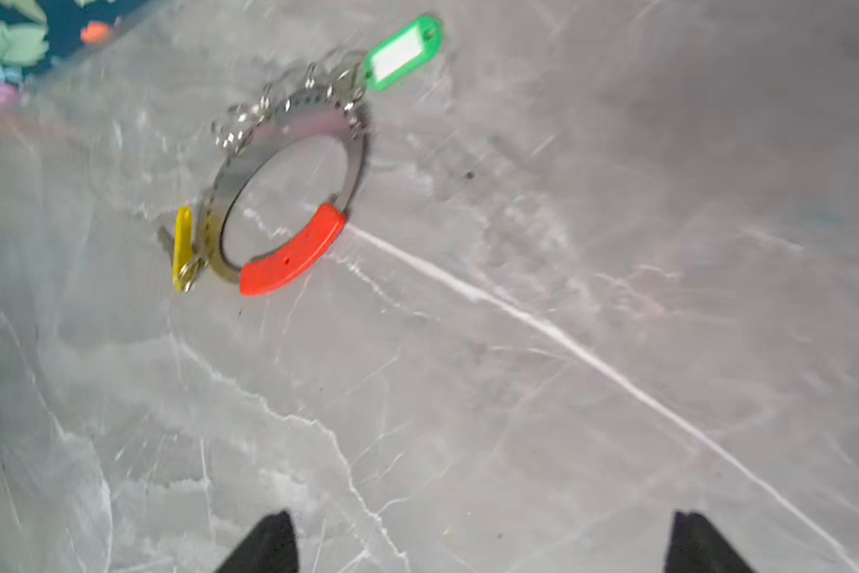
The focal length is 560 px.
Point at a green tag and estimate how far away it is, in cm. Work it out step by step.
Pixel: (403, 53)
Endpoints: (365, 79), (442, 26)
Size in the image = sqrt((442 - 365)**2 + (79 - 26)**2) = 93 px
Real size ~ 4.9 cm
Depth = focal length * real size / size in the image = 560 * 4.9 / 93 = 29.5 cm
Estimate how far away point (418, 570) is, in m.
0.239
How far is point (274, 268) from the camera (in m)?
0.306
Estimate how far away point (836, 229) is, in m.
0.183
